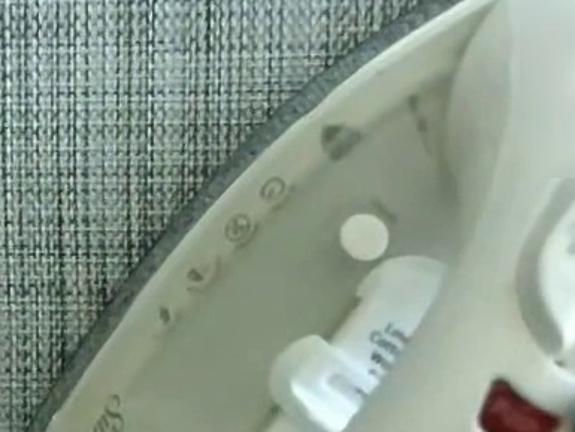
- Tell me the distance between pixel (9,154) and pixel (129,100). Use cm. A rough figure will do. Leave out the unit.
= 3
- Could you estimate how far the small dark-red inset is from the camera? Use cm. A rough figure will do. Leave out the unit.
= 17
